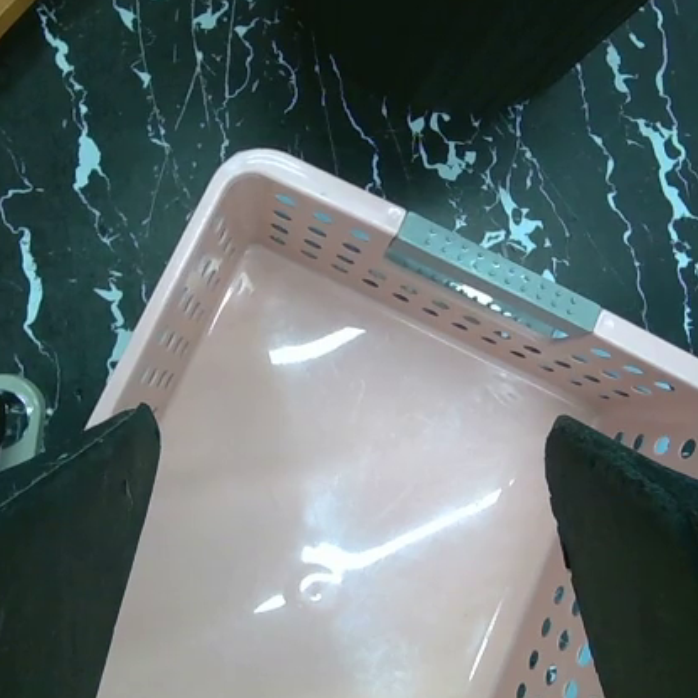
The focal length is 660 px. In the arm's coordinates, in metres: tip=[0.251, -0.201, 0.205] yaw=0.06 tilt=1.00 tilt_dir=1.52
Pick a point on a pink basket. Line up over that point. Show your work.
Pink basket: at (352, 581)
Going straight down, the gripper lands at: (296, 429)
Gap right in the image ≈ 0.027 m
Gap up in the image ≈ -0.070 m
Image right, in the arm's axes = (cos(yaw), sin(yaw)) = (cos(0.06), sin(0.06)) = (0.998, 0.060)
Image up, in the arm's axes = (-sin(yaw), cos(yaw)) = (-0.060, 0.998)
Move = gap right * image right + gap up * image up = 0.027 * (0.998, 0.060) + (-0.070) * (-0.060, 0.998) = (0.031, -0.068) m
New position = tip + move = (0.251, -0.201) + (0.031, -0.068) = (0.282, -0.269) m
Length of the move = sqrt(0.031^2 + (-0.068)^2) = 0.075 m
Already lined up (within 0.02 m)? 0.075 >= 0.02, so no
